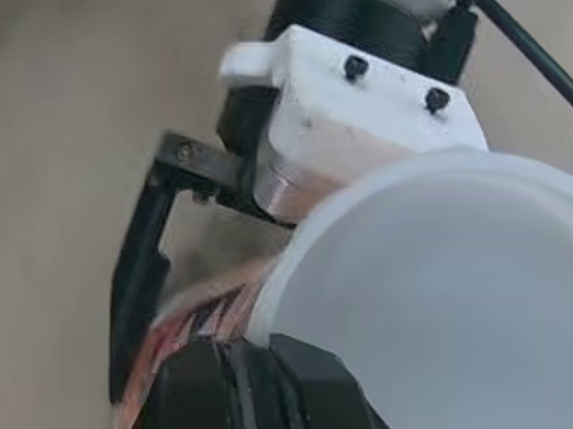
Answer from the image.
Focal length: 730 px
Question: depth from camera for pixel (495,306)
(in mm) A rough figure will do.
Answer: 113 mm

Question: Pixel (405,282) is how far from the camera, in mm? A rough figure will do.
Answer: 111 mm

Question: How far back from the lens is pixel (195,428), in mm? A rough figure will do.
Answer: 66 mm

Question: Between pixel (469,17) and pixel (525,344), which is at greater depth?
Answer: pixel (469,17)

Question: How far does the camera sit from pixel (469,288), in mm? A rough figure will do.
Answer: 112 mm

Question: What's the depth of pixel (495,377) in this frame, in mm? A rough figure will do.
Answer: 113 mm

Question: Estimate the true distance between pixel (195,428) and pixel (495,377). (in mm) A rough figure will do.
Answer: 62 mm

